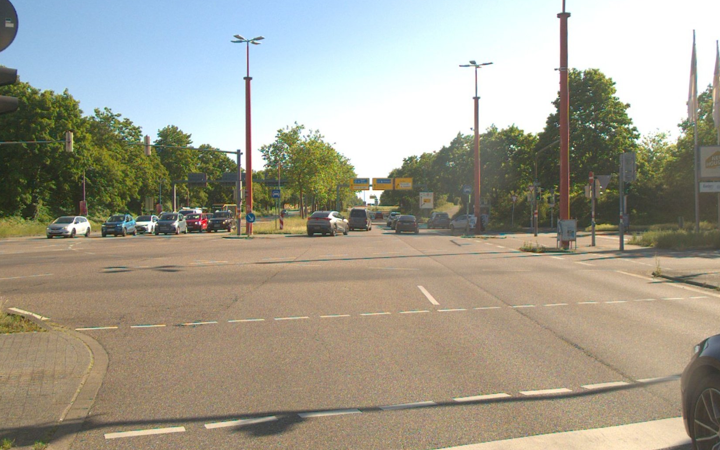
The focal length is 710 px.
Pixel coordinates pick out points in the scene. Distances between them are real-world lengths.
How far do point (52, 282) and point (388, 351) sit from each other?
33.9 feet

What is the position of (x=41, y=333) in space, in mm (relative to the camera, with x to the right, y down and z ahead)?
(-4149, 1351, 9219)

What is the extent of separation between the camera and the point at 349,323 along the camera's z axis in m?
10.3

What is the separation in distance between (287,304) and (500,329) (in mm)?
3968

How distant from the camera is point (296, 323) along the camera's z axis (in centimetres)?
1012

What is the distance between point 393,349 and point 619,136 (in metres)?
58.4

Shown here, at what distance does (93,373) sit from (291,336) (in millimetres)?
2764

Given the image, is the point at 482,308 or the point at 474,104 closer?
the point at 482,308

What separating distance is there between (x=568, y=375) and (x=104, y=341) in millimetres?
5473

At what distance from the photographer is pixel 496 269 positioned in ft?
64.4

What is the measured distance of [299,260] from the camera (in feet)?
75.7

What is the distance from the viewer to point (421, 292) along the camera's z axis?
1401 centimetres

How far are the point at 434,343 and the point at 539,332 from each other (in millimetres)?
1752

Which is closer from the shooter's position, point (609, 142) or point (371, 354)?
point (371, 354)

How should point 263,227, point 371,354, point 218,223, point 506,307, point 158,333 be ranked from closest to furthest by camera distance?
point 371,354 < point 158,333 < point 506,307 < point 263,227 < point 218,223

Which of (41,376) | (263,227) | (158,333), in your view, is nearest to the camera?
(41,376)

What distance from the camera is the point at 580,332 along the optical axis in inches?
385

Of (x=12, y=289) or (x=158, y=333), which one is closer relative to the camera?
(x=158, y=333)

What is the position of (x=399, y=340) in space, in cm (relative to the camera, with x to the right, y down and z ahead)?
(49, 138, 899)

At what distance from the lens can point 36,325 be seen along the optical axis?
31.4ft

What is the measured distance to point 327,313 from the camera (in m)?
11.2

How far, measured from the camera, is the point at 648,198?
67521 mm

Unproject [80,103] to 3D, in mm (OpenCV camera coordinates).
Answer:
(-25751, -10663, 65086)
